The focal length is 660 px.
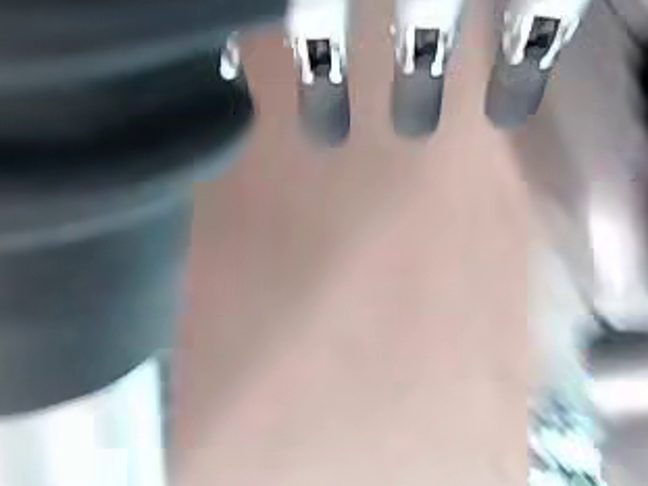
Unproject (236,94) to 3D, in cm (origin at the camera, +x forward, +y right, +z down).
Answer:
(7.6, -1.0, -1.7)

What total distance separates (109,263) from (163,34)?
0.029 metres

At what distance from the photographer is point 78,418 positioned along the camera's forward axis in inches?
3.30

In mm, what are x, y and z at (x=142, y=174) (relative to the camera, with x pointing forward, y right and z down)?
(67, -18, -7)

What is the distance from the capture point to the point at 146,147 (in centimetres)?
6.8

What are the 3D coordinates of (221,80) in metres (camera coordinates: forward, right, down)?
(0.074, -0.011, -0.018)

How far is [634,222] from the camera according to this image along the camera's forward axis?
11.13 inches

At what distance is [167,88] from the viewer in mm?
68

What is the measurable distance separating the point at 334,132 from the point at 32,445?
11.1 cm

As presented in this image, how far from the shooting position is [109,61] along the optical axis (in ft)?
0.190

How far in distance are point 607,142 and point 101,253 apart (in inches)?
10.11

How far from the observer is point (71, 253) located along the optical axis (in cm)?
7.1

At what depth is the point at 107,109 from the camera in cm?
6.4

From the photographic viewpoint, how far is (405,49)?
0.500 feet

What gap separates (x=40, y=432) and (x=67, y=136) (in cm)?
4.2

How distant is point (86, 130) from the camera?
0.064 metres
